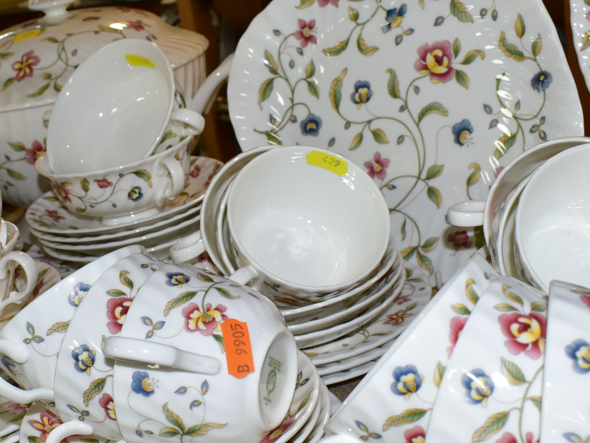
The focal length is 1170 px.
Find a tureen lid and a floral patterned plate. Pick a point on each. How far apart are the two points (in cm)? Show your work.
Tureen lid: pixel (52, 53), depth ~ 96.4 cm
Floral patterned plate: pixel (407, 75), depth ~ 81.9 cm
Gap in the image plane ~ 27.4 cm
Depth gap = 96.4 - 81.9 = 14.5 cm
Straight-line distance = sqrt(gap in the image plane**2 + depth gap**2) = sqrt(27.4**2 + 14.5**2) = 31.0 cm
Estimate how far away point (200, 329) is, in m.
0.585
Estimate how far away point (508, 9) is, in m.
0.769
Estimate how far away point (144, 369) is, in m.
0.580
